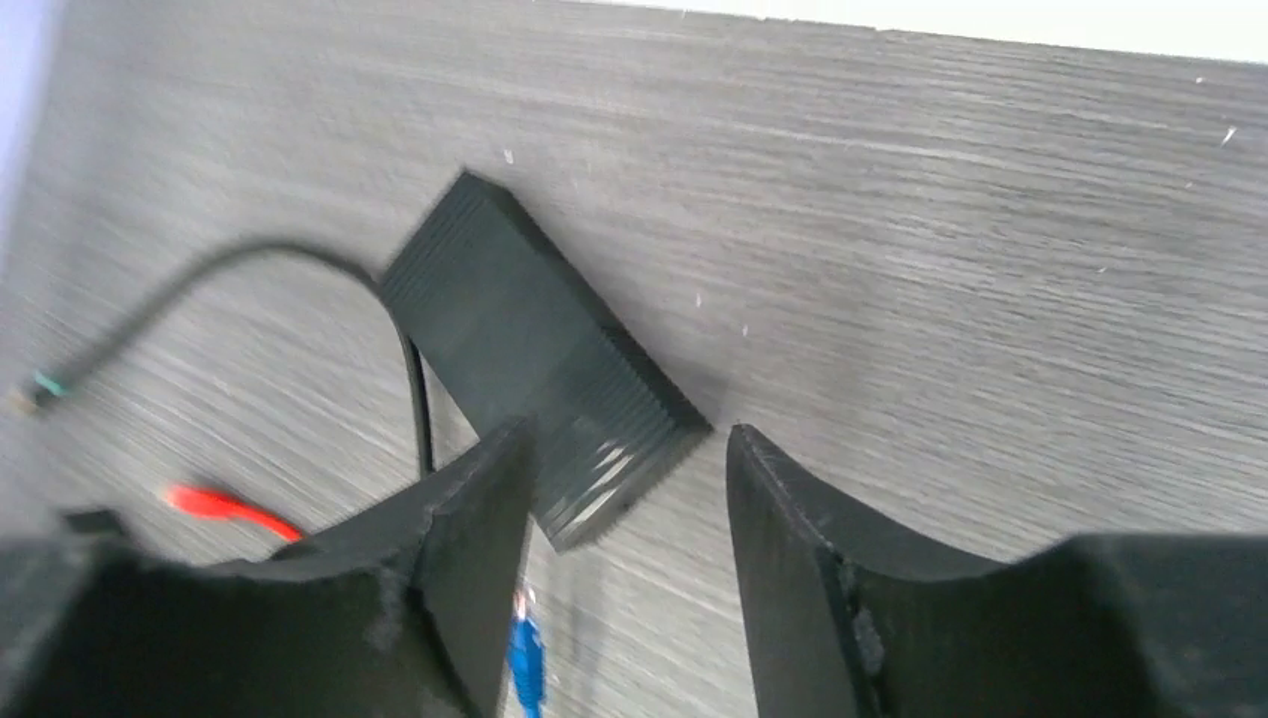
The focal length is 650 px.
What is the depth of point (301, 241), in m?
0.331
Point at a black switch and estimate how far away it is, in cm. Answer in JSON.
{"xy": [524, 338], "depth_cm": 23.8}
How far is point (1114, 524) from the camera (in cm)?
18.3
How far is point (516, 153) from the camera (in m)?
0.278
